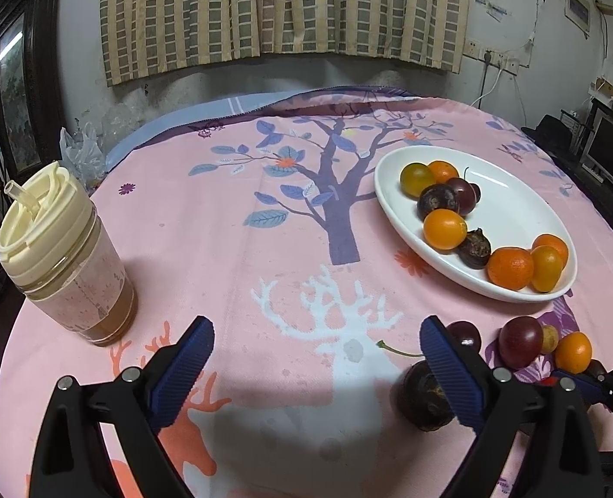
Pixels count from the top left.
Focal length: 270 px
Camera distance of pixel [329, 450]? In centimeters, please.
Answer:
11.9 cm.
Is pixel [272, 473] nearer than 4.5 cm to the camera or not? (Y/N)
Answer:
N.
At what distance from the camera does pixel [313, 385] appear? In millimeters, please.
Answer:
148 mm.
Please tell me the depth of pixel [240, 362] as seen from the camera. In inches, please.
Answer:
6.2 in.
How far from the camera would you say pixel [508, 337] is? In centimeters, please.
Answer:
14.0 cm.
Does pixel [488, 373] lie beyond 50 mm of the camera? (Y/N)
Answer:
Y.
